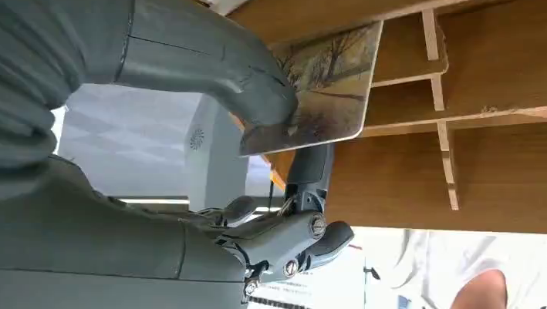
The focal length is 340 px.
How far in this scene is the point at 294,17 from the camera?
0.14 metres

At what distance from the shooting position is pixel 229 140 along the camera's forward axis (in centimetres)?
142.4

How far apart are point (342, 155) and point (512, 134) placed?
106mm

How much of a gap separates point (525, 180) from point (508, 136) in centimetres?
2.9

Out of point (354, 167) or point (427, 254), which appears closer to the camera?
point (354, 167)

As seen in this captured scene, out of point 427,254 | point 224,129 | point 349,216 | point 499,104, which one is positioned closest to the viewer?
point 499,104

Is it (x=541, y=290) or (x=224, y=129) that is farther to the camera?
(x=224, y=129)

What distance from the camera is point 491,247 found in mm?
684

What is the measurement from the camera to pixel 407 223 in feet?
0.68

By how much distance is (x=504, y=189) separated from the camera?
0.612 ft

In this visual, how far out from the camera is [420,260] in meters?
0.70

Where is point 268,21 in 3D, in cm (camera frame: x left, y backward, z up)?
(0.2, -14.9, 6.0)

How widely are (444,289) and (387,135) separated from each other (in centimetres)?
63.6

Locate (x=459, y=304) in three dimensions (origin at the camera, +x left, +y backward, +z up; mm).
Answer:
(-386, -679, -313)

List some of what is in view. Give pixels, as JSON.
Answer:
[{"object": "card", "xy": [324, 92]}]

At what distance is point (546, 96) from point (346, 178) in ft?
0.42

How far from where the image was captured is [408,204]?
21.0 centimetres

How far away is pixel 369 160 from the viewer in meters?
0.23
